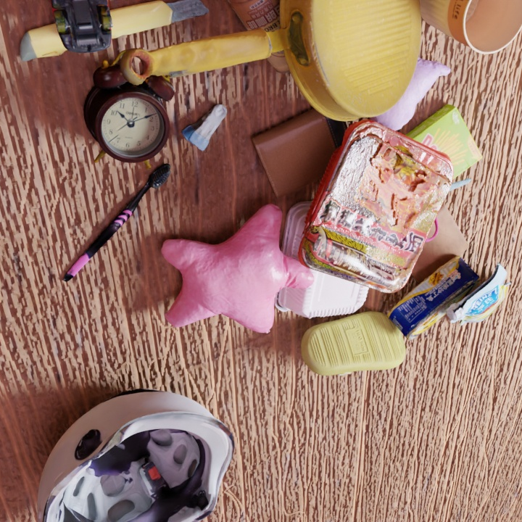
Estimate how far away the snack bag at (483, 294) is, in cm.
102.6
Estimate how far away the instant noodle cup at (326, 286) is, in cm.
90.9
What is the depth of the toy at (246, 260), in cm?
84.3
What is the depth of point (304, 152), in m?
0.79
